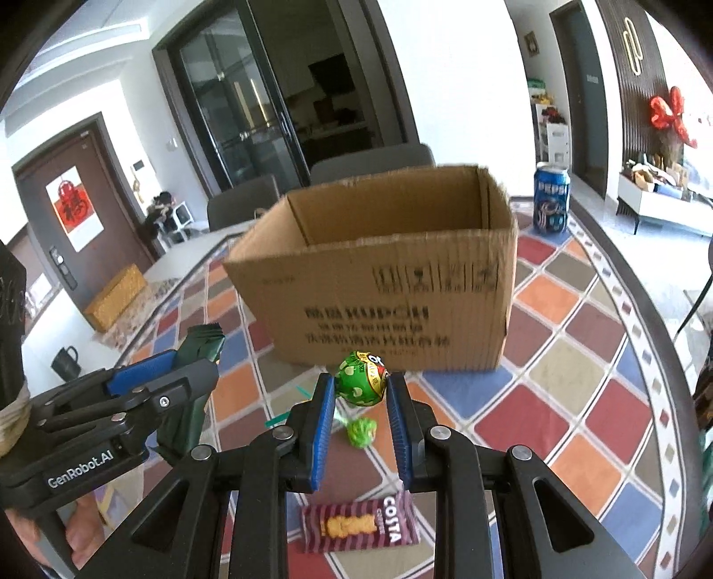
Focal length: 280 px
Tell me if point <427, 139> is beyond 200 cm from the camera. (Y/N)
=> N
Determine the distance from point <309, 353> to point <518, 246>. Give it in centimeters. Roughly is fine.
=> about 34 cm
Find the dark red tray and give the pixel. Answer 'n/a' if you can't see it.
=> n/a
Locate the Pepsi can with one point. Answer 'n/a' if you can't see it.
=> <551, 198>
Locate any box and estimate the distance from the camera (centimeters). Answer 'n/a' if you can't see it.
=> <392, 290>, 19 cm
